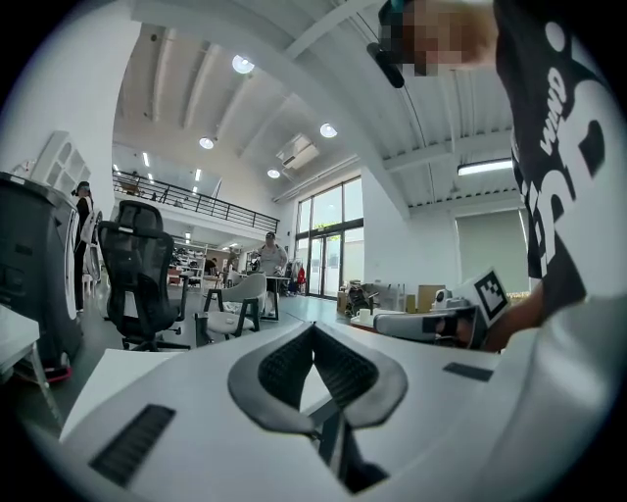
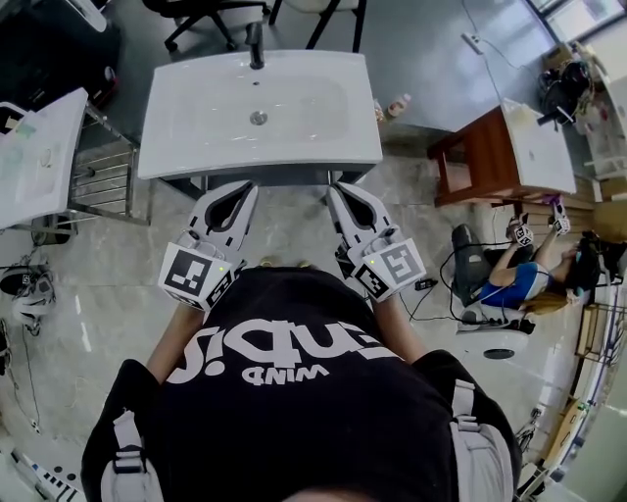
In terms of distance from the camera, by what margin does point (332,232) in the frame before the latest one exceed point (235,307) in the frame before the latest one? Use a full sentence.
Taking point (235,307) in the frame before the latest one as the reference, point (332,232) in the frame before the latest one is farther away by 3.57 metres.

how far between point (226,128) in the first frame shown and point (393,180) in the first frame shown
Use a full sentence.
The estimated distance from point (393,180) in the first frame shown to point (226,128) in the first frame shown is 5.87 metres.

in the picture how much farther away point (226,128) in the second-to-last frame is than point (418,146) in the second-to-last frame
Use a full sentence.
Taking point (418,146) in the second-to-last frame as the reference, point (226,128) in the second-to-last frame is farther away by 2.50 metres.

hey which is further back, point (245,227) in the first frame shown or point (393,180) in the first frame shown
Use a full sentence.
Of point (245,227) in the first frame shown and point (393,180) in the first frame shown, the one sitting further away is point (245,227) in the first frame shown.

